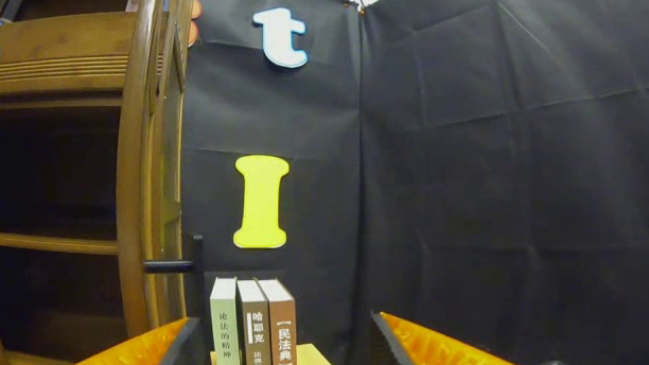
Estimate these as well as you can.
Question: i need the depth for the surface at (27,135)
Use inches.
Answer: 21.9 inches

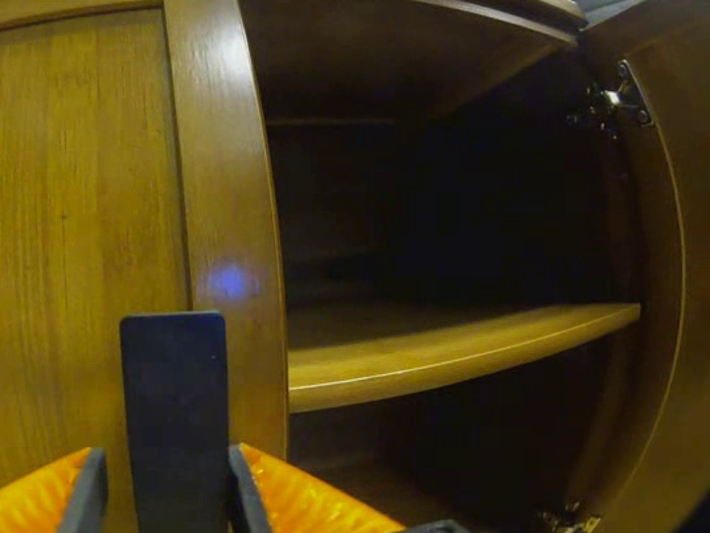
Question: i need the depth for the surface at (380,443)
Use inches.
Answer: 23.8 inches

